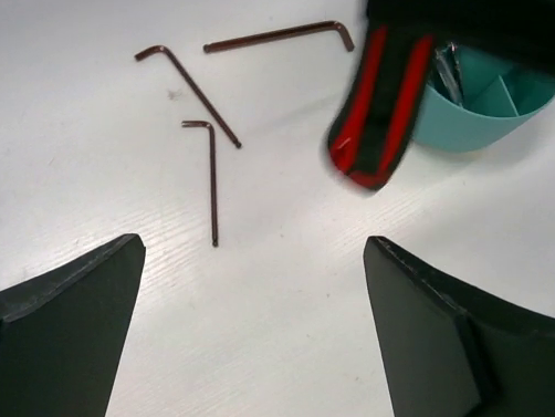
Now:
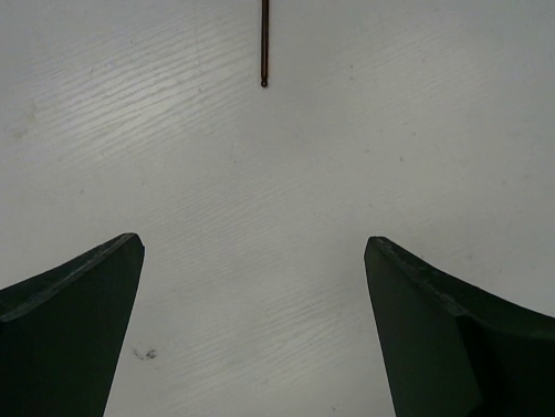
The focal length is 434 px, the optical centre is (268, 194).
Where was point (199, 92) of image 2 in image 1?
[164, 253]
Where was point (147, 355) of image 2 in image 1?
out of view
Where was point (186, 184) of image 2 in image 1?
[152, 330]
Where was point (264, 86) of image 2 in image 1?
[215, 246]
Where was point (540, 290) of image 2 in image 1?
hidden
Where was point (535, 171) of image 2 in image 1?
hidden
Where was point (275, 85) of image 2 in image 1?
[224, 245]
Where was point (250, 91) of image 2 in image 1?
[204, 250]
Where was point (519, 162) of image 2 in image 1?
hidden
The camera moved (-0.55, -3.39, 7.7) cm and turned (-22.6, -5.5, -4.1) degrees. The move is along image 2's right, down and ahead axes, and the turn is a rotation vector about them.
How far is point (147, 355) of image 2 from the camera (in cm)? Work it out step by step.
Same point in image 1: out of view, so can't triangulate
Depth ~ 32.0 cm
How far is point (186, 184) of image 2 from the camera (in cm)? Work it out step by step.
Same point in image 1: (152, 330)
Lens distortion: small
Without the rotation = (152, 330) rotated by (22.6, 5.5, 4.1) degrees = (197, 147)
Shift in y = 147 - 184 = -37 px
Pixels from centre = 147 - 194 = -47 px
Depth = (focal length * move down - pixels from centre * move ahead) / shift = (434 * (-3.39) - (-47) * 7.7) / (-37) = (-1471.26 - (-361.9)) / (-37) = -1109.36 / (-37) = 30.0 cm
